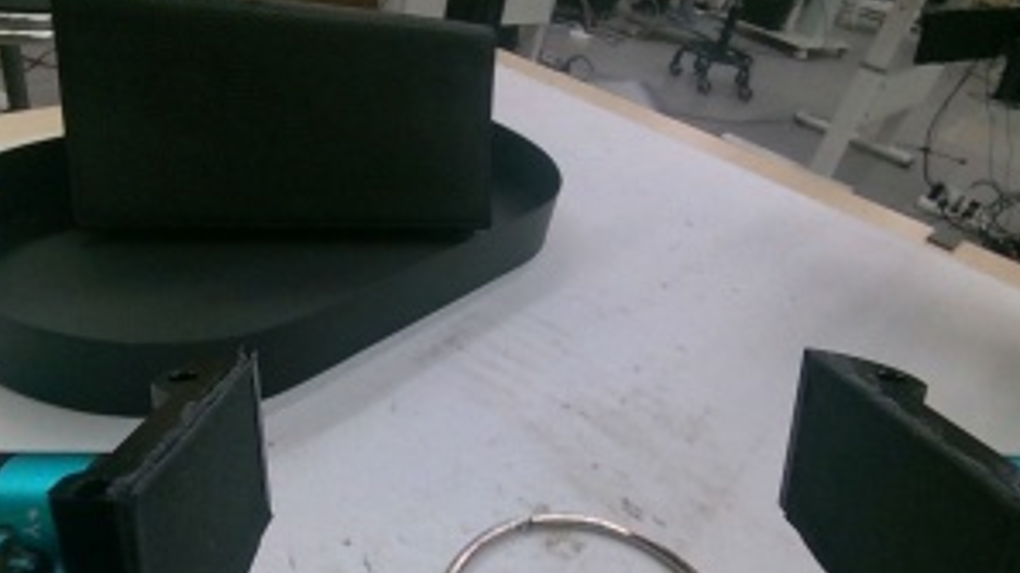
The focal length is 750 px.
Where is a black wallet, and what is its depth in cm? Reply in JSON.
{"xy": [266, 111], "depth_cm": 31.7}
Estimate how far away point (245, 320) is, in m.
0.284
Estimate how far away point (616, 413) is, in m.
0.286
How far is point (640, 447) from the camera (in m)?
0.271
